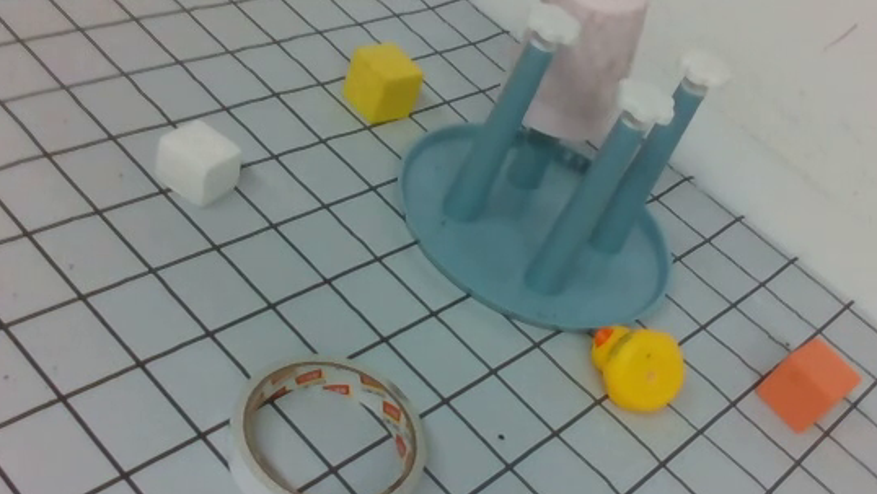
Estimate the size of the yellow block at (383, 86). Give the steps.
Real size ≈ 5.1 cm
Endpoints: (383, 44), (383, 121)
Size in the image = 121 − 44 = 77 px
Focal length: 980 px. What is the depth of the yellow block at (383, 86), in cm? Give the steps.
Depth = focal length × real size ÷ size in the image = 980 × 5.1 ÷ 77 = 64.9 cm
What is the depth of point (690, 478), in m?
0.538
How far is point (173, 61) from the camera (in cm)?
64.1
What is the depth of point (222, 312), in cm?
51.3
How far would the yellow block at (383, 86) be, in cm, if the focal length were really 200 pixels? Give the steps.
Depth = focal length × real size ÷ size in the image = 200 × 5.1 ÷ 77 = 13.2 cm
